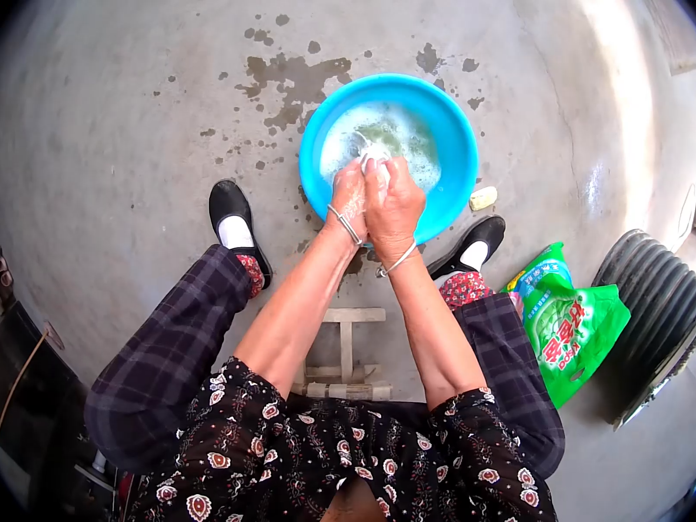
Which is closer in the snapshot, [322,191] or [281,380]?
[281,380]

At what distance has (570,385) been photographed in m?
0.338

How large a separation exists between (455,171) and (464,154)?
0.126 ft

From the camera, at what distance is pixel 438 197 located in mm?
413

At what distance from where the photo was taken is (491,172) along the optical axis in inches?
17.69

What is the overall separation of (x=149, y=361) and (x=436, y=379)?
32.6 centimetres

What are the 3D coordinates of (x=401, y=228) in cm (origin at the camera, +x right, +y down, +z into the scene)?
(5.9, -3.5, 29.0)

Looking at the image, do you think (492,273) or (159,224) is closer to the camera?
(159,224)

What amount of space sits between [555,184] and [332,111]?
0.508 m

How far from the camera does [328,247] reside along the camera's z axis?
28.8cm

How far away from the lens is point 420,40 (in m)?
0.324

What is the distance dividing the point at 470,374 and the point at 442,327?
7.0 centimetres

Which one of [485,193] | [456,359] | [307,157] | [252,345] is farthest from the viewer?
[485,193]

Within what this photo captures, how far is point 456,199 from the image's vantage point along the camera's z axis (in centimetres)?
38.6

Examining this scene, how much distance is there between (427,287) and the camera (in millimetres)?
300

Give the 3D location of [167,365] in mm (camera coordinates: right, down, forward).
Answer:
(-190, 110, 221)

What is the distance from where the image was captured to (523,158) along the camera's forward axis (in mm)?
432

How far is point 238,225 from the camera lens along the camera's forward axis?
44.0 centimetres

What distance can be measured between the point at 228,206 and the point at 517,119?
1.876 ft

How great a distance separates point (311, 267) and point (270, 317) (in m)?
0.067

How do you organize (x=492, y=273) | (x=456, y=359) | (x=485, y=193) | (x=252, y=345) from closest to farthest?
(x=252, y=345), (x=456, y=359), (x=485, y=193), (x=492, y=273)

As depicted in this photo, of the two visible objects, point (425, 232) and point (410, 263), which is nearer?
point (410, 263)

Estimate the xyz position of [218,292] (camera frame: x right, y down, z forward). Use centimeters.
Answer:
(-18.6, 4.5, 35.4)
